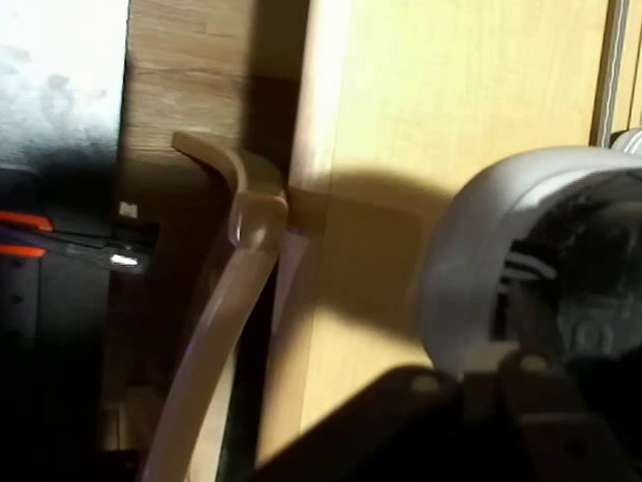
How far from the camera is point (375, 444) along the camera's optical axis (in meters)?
0.105

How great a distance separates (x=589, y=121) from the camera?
0.627 m

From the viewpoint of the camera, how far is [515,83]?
602 mm

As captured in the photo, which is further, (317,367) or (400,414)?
(317,367)

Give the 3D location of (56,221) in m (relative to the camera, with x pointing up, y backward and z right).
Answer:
(0.013, -0.569, -0.181)

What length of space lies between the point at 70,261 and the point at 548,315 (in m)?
0.483

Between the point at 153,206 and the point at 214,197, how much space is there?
0.324 feet

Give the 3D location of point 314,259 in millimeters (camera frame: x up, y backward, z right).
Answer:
(-14, -585, -4)

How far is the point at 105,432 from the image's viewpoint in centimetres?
61.8

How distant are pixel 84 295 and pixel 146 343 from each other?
2.496 ft

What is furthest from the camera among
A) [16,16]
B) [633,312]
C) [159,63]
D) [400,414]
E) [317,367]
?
[159,63]

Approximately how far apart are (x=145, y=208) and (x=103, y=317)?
0.752 metres

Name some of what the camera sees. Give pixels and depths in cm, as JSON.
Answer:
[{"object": "table", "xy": [450, 28], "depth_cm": 57.9}]

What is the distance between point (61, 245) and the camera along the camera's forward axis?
22.12 inches

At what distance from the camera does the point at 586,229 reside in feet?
0.492

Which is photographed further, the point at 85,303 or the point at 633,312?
the point at 85,303

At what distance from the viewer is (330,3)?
55.1 cm

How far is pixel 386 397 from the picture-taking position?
0.116 m
